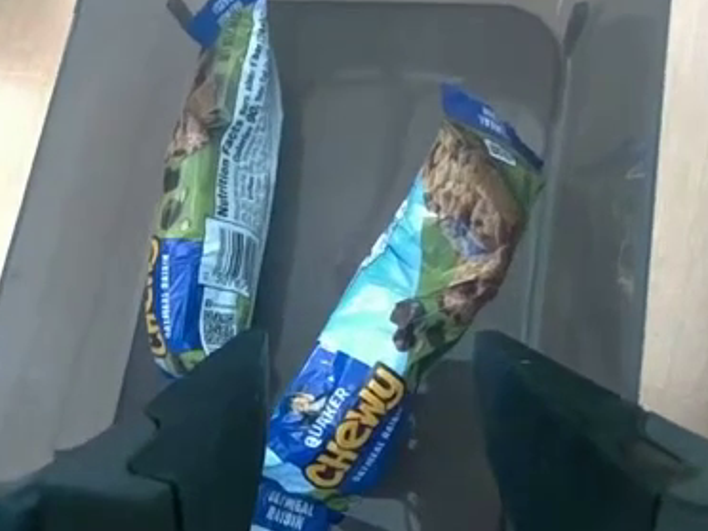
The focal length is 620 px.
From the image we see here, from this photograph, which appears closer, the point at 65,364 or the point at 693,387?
the point at 693,387

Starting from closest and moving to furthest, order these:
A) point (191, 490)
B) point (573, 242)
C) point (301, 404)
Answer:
point (191, 490), point (301, 404), point (573, 242)

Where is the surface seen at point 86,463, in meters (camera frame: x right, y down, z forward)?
(-0.027, 0.020, 0.060)

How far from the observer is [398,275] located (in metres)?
0.15

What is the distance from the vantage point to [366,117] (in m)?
0.19

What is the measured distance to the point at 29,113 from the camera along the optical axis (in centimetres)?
21.3

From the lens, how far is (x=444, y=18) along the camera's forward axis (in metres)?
0.20

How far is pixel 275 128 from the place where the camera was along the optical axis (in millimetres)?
175

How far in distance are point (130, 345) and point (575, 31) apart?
165 millimetres

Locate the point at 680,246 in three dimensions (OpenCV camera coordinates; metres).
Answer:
(0.087, -0.005, 0.170)

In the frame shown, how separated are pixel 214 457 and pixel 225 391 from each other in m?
0.01

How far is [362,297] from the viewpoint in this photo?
15.4cm

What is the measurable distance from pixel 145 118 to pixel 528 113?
0.12 m

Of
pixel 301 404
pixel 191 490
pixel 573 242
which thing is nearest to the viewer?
pixel 191 490

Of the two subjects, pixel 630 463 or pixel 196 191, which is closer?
pixel 630 463

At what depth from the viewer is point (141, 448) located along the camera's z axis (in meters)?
0.06

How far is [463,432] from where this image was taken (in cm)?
16.5

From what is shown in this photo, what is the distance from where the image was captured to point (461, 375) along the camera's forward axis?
0.17 m

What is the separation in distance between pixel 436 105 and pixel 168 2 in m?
0.10

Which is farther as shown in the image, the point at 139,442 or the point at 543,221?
the point at 543,221

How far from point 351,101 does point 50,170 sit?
0.10 meters

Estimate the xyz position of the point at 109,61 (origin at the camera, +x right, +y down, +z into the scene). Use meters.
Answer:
(-0.087, -0.072, 0.213)

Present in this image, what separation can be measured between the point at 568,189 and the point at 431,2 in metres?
0.08
